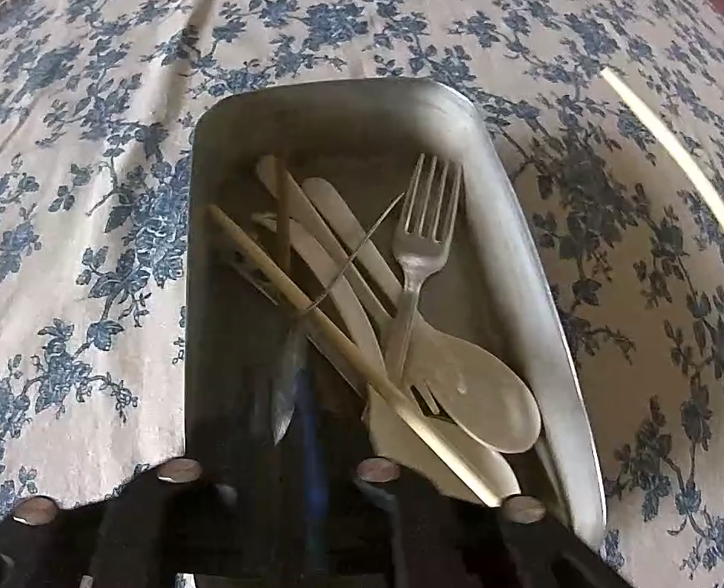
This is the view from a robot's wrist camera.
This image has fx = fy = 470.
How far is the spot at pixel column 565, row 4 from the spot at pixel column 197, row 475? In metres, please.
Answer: 0.469 m
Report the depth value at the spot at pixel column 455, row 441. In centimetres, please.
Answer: 15.9 cm
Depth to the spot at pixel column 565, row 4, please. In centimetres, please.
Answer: 35.4 cm
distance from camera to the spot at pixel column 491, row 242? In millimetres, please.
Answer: 197 mm
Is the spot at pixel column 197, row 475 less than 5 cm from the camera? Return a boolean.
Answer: false
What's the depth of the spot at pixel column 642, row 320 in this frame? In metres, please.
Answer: 0.210 m
